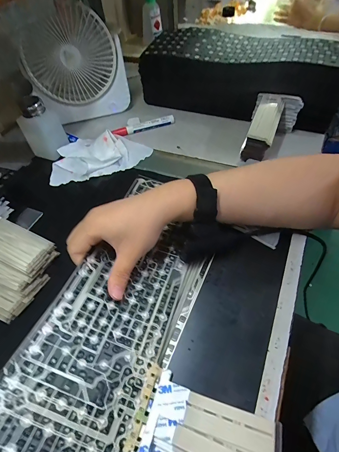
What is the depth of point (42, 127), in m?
0.453
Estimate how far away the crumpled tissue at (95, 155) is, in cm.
48.4
